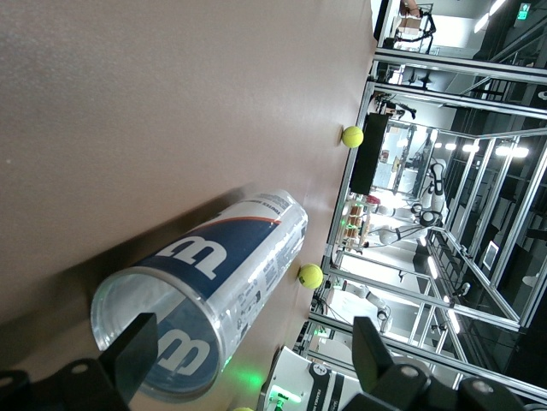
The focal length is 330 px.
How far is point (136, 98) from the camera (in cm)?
16.5
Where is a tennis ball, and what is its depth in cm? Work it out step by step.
Pixel: (310, 274)
Endpoints: (310, 264), (310, 288)
Apparent size = 288 - 264 = 24 px
Real size ≈ 6.7 cm
Depth = focal length × real size / apparent size = 330 × 6.7 / 24 = 92.1 cm
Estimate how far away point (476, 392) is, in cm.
9.4
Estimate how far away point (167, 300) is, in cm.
20.5
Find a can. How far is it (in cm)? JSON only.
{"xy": [206, 284], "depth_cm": 16.7}
